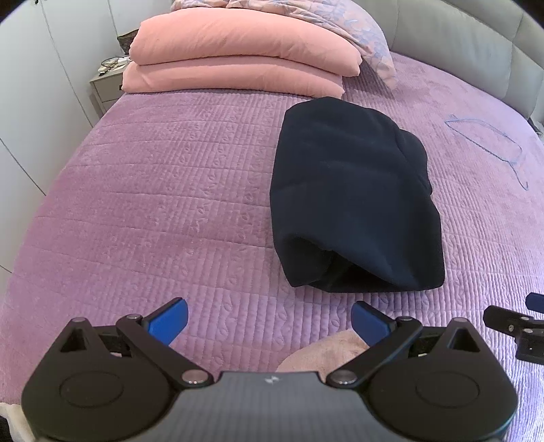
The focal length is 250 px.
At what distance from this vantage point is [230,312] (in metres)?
0.299

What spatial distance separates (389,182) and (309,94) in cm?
35.2

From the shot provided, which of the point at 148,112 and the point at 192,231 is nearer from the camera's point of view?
the point at 192,231

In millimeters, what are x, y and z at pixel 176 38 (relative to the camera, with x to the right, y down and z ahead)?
(-232, -492, 444)

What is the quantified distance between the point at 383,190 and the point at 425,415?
11.89 inches

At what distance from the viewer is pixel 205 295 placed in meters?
0.309

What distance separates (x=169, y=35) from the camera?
1.442ft

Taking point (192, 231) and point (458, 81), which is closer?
point (192, 231)

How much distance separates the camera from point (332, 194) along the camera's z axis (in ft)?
0.939

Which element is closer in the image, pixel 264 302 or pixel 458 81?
pixel 264 302

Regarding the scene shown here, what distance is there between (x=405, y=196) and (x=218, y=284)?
0.890 ft

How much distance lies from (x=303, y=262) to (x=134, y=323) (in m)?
0.218

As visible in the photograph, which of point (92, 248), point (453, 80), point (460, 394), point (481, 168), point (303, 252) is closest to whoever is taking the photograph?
point (460, 394)

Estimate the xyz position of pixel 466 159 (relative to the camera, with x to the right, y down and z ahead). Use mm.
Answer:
(473, -196, 462)

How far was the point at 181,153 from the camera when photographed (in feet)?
1.412

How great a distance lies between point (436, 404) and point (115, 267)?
39.0 centimetres

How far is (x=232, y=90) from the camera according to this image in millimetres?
543

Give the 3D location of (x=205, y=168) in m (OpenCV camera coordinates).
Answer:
(-0.112, -0.121, 0.411)

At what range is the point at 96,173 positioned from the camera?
1.359ft

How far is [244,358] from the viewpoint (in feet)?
0.892

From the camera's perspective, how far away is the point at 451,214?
14.74 inches

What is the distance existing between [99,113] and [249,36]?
1.202 m

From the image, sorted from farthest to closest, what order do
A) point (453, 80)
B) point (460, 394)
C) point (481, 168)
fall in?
point (453, 80)
point (481, 168)
point (460, 394)
